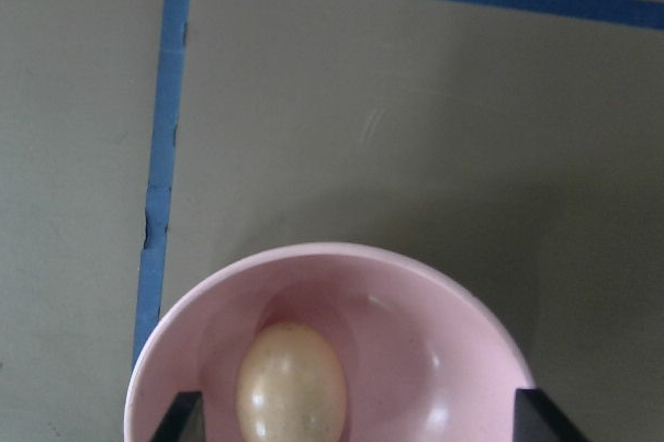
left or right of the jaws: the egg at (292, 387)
left
